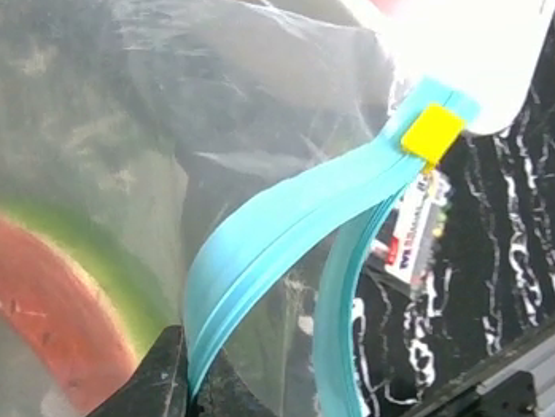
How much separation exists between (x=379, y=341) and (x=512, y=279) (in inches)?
7.19

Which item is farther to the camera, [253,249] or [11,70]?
[11,70]

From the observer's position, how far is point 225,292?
11.5 centimetres

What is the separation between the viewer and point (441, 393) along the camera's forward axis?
0.589 meters

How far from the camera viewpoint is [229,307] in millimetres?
114

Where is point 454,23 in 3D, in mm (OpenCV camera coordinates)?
(102, -108, 425)

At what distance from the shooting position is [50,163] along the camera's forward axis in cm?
30.6

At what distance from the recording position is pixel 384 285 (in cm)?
53.7

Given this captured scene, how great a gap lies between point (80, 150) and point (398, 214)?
28.7 cm

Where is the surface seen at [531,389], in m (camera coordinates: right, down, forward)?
(0.235, 0.169, 0.657)

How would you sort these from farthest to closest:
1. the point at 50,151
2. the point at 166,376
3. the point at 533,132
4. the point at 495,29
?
1. the point at 533,132
2. the point at 495,29
3. the point at 50,151
4. the point at 166,376

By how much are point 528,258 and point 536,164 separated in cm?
8.8

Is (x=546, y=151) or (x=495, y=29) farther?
(x=546, y=151)

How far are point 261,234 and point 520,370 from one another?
23.38 inches

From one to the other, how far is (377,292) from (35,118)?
31.0 cm

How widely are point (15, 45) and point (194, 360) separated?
24.6cm

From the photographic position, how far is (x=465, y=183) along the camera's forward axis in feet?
1.977

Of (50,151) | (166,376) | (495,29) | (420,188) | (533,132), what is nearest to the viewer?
(166,376)

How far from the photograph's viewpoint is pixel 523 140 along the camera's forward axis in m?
0.659

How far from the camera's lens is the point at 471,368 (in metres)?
0.610

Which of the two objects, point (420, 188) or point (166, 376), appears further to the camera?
point (420, 188)

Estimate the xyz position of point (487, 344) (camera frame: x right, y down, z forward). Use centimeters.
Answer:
(18.4, 12.1, 62.3)

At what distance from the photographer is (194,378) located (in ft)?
0.355
